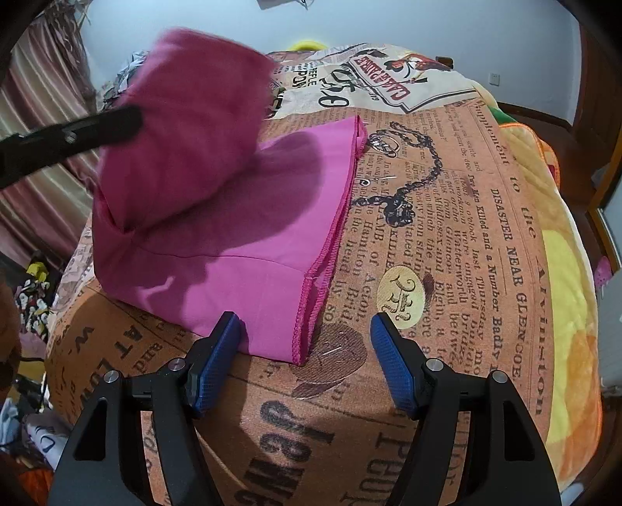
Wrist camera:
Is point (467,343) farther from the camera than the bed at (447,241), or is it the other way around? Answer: the bed at (447,241)
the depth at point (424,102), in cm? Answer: around 29.2 cm
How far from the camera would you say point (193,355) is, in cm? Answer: around 7.7 cm
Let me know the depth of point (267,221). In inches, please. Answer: around 6.2 in
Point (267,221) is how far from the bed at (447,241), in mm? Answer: around 133 mm
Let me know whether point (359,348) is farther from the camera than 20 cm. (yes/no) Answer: no
